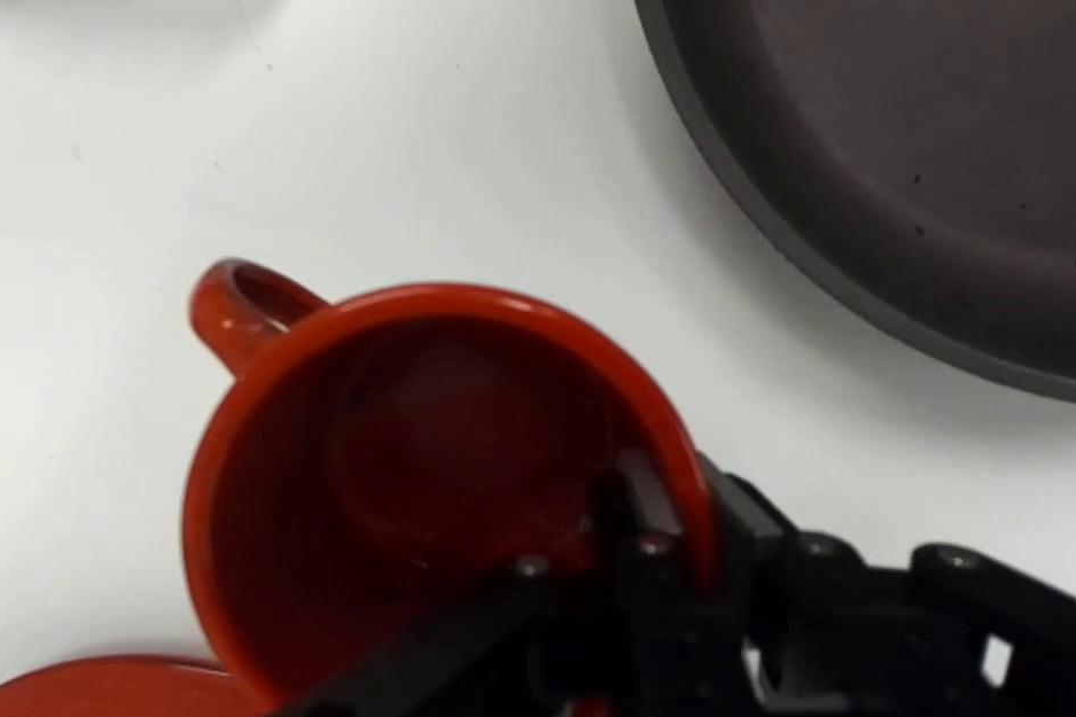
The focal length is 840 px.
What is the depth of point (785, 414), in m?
0.29
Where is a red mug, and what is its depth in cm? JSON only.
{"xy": [433, 408], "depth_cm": 19.9}
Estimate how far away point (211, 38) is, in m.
0.29
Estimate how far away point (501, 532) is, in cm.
20.8
